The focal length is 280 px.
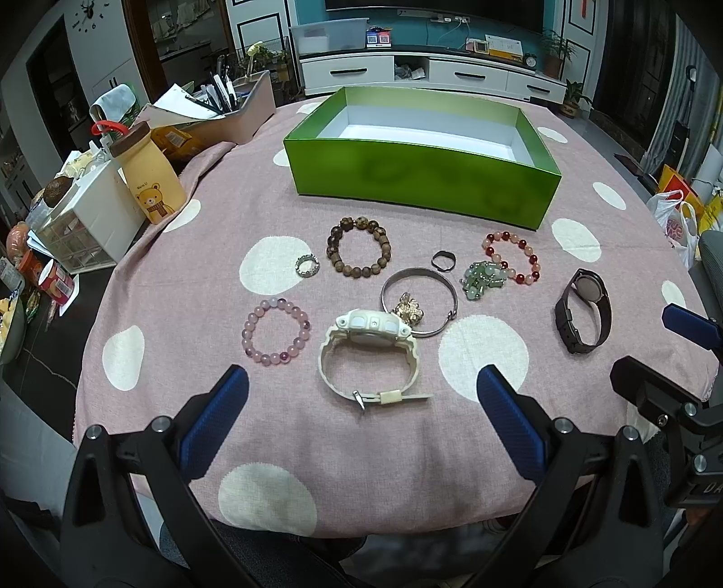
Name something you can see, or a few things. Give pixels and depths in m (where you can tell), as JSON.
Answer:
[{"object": "desk", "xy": [180, 353], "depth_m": 0.199}, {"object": "small sparkly ring", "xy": [307, 264]}, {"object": "gold flower charm", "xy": [409, 310], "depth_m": 0.198}]

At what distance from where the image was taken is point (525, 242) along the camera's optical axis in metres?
0.236

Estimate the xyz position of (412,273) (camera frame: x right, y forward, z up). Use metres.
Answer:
(0.043, 0.229, 0.011)

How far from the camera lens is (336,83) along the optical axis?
1.473 metres

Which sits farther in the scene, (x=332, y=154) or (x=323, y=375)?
(x=332, y=154)

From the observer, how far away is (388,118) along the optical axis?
38.0 cm

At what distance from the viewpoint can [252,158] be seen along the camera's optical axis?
1.229 ft

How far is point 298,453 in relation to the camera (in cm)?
15.6

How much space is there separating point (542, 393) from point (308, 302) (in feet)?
0.648

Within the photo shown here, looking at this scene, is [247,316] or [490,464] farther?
[247,316]

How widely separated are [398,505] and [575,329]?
181mm

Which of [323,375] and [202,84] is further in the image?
[202,84]

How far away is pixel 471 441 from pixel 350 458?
8.0 centimetres

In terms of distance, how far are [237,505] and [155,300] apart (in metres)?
0.213

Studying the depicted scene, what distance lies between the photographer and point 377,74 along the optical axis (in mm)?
1429

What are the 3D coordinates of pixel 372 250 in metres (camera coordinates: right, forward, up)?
(0.010, 0.249, 0.033)

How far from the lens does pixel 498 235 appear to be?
24.5 cm

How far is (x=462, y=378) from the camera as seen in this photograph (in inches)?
7.00
